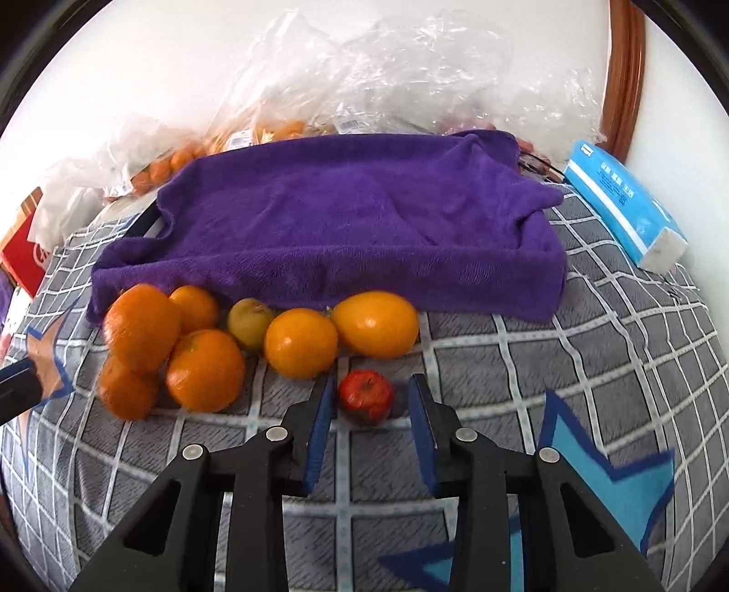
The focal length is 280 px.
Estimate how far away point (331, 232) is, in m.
0.19
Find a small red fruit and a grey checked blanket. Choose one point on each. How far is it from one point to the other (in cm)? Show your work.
Small red fruit: at (365, 391), depth ≈ 10.8 cm
Grey checked blanket: at (601, 344), depth ≈ 12.3 cm
Difference in the image plane ≈ 13.8 cm
Depth difference = 12.3 − 10.8 = 1.5 cm
Straight-line distance = √(difference in the image plane² + depth difference²) = √(13.8² + 1.5²) = 13.9 cm
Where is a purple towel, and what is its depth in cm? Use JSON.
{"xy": [436, 221], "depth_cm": 19.7}
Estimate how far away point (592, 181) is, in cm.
20.6
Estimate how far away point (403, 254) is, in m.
0.13
